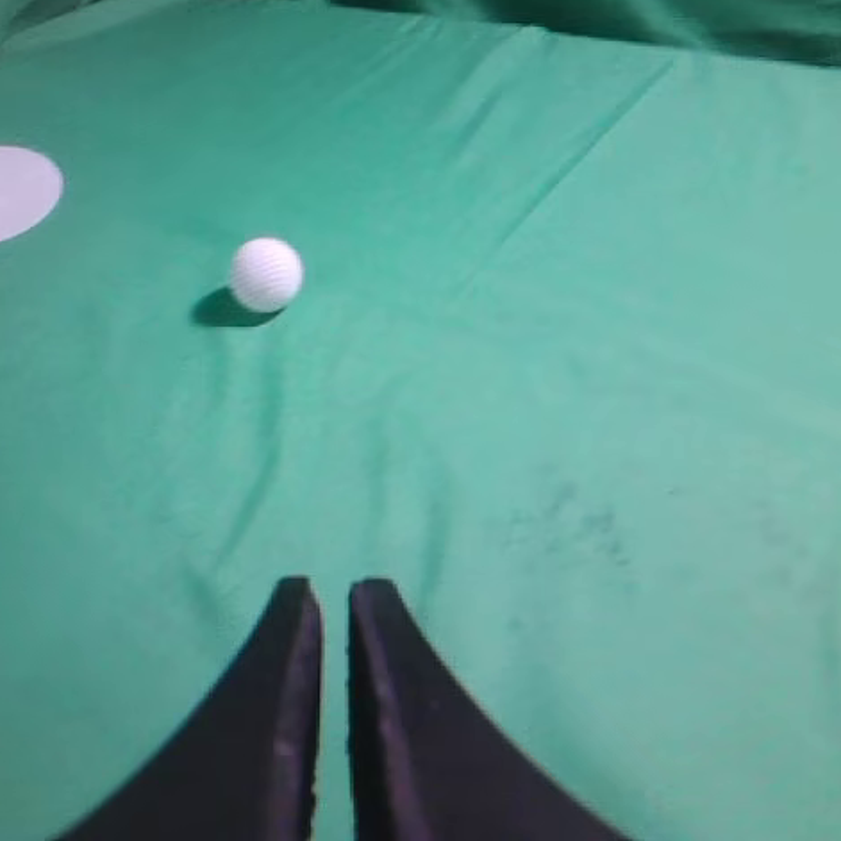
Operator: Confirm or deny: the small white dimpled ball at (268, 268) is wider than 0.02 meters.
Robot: yep
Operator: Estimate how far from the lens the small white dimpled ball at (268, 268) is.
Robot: roughly 18.8 inches
